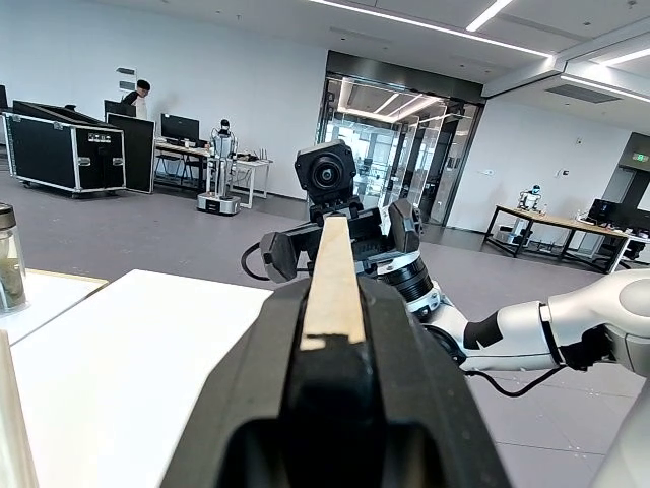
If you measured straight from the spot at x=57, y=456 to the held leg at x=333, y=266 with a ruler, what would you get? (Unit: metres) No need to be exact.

about 0.44 metres

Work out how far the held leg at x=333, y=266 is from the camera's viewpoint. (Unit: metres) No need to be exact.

about 0.10 metres

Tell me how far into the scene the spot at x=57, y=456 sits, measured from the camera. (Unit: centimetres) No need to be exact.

about 34 centimetres

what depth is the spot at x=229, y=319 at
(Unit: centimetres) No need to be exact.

about 63 centimetres

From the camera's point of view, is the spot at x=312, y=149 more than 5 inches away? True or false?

true

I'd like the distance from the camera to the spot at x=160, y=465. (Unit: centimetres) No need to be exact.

about 35 centimetres

